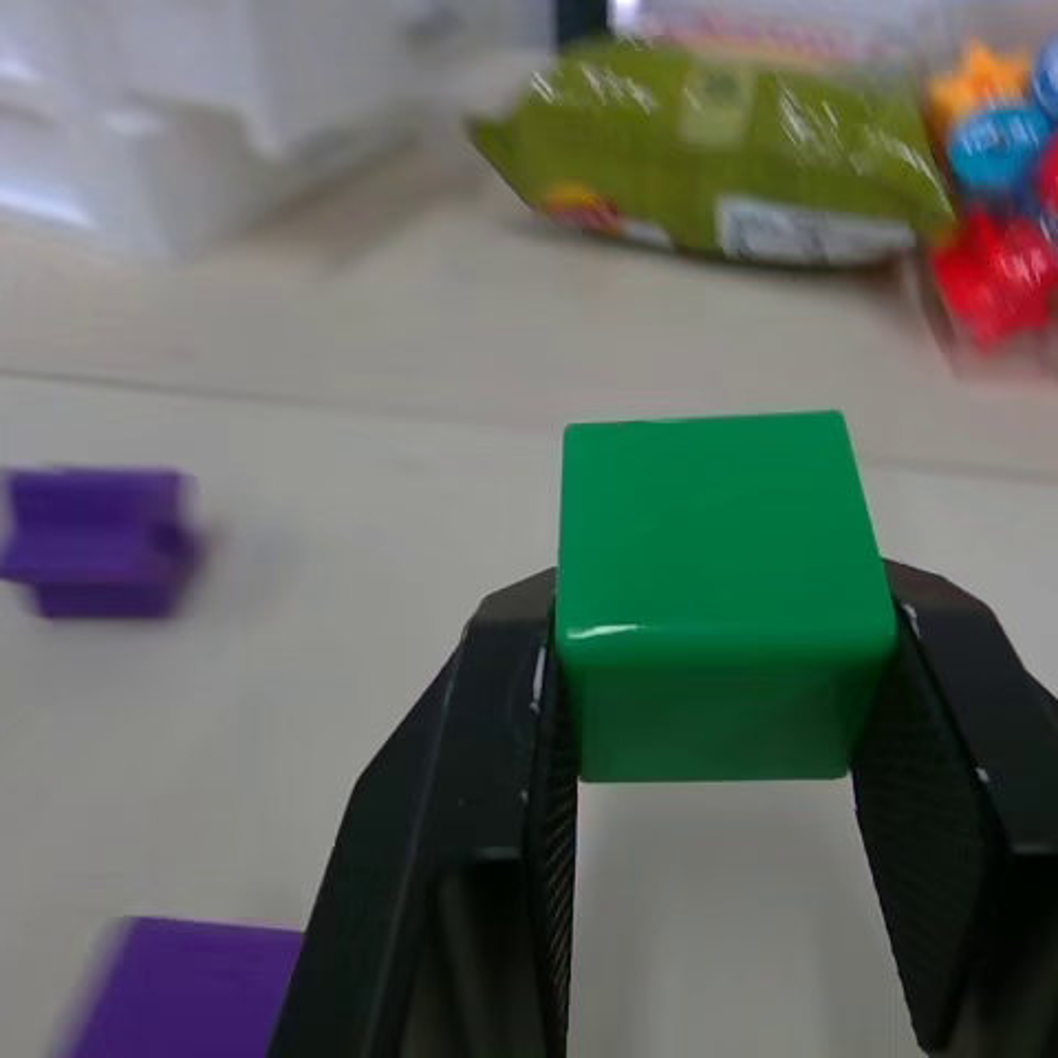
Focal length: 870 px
Operator: Is the green block small enough across to fit a 5.5 cm opening? Return JSON.
Robot: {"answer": true}
Operator: Tell me the distance from the camera to the green block. Report lengths in cm. Round it. Return JSON.
Robot: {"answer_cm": 7}
